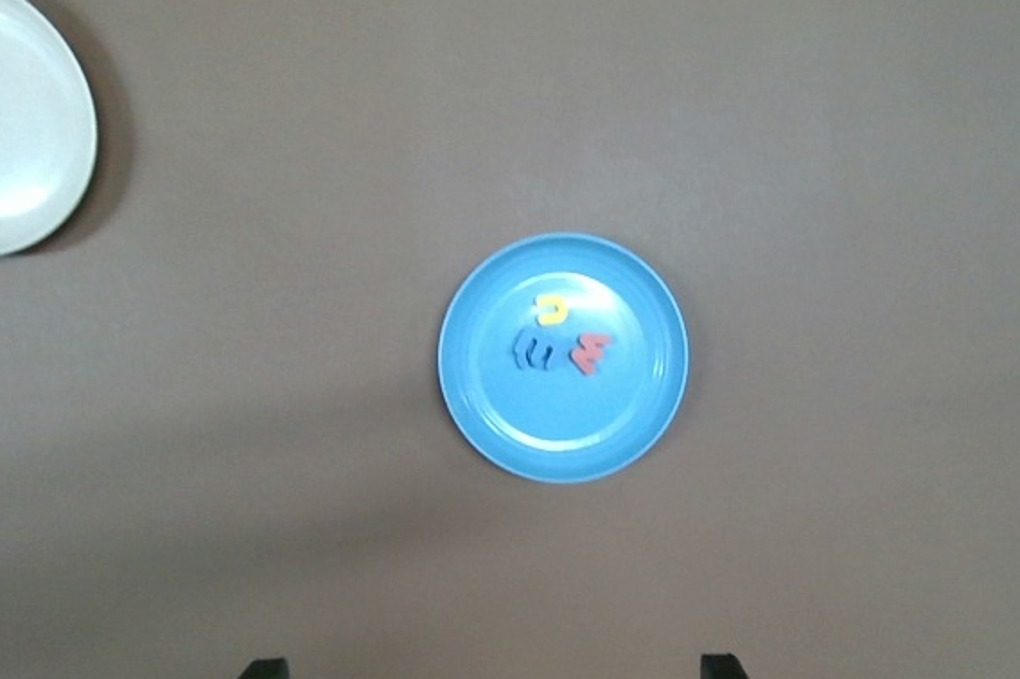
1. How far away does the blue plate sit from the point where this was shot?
56.7 centimetres
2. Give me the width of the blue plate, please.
19.7 centimetres
